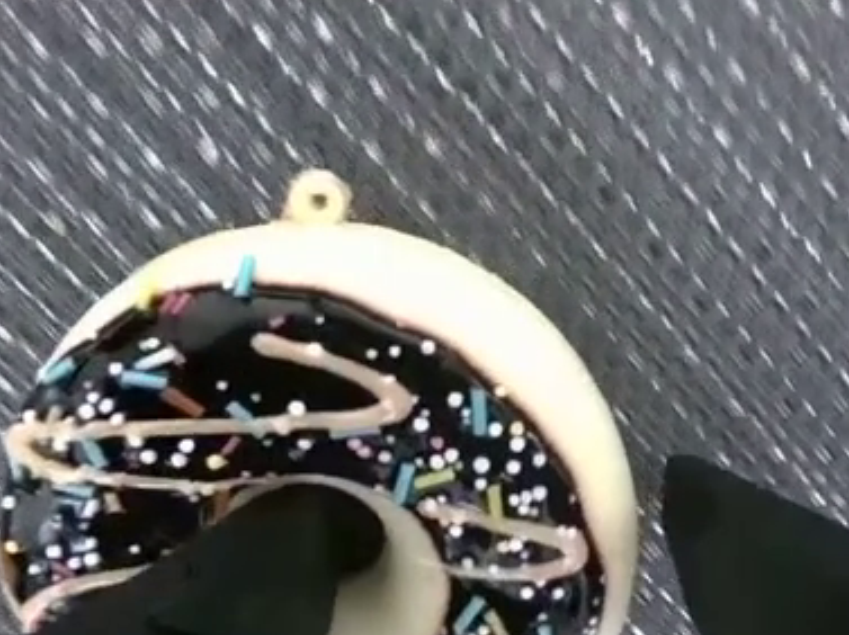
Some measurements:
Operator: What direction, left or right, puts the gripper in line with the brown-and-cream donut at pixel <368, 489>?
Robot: left
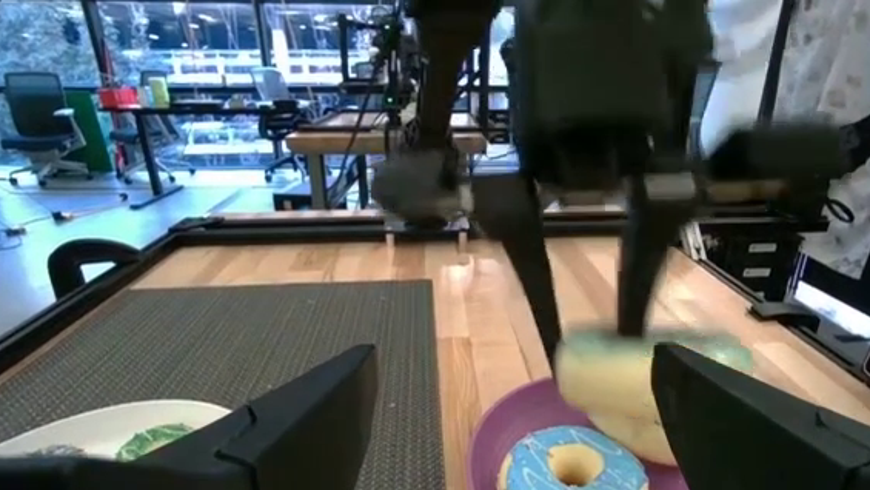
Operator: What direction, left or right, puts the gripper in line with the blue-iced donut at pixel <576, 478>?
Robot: right
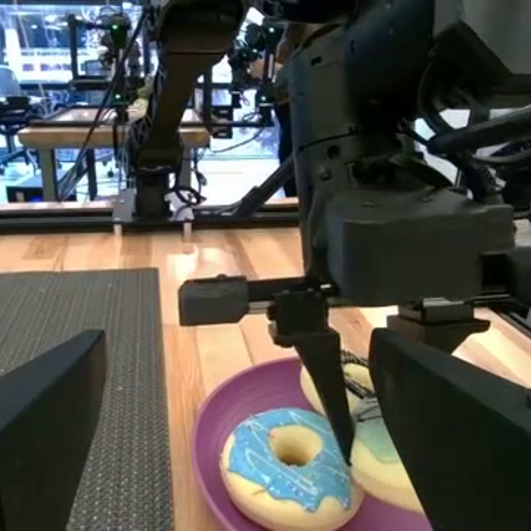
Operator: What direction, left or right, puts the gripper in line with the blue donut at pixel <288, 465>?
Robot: right
